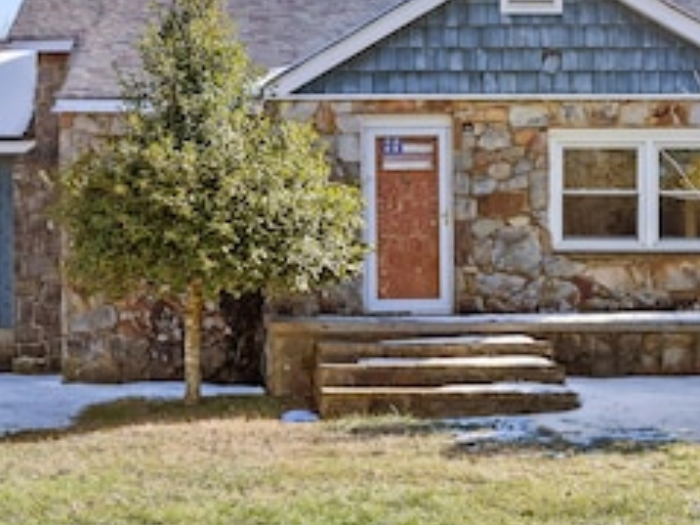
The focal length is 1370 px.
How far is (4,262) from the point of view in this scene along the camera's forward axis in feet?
50.5

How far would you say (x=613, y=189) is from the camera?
45.4ft

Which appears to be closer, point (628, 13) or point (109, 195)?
point (109, 195)

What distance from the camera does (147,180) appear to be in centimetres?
1126

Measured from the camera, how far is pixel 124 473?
27.5 ft

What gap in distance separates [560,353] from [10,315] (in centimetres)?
637

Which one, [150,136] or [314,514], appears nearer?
[314,514]

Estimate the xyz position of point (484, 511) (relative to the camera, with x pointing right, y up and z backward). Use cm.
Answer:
(67, -126, -712)

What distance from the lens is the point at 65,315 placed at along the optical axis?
538 inches

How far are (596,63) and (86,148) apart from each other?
5.06 metres

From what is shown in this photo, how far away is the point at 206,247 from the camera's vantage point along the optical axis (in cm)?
1125

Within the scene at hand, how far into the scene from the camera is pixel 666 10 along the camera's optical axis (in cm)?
1353

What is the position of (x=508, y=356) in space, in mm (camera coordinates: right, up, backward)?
(1334, -795, -11947)

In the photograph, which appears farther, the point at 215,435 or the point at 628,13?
the point at 628,13

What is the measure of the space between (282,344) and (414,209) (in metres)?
2.21

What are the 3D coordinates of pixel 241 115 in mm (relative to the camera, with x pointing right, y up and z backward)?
(-956, 1288, -11928)

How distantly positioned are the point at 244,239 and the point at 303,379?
1553 mm

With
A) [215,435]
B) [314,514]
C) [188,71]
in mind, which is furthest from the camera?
[188,71]

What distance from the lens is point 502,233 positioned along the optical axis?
13.6 metres

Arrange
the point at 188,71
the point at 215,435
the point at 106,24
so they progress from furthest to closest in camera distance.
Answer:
the point at 106,24 > the point at 188,71 > the point at 215,435

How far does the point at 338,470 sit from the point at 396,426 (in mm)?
1972

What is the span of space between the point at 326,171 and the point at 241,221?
1.13 m

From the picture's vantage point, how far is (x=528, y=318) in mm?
12940
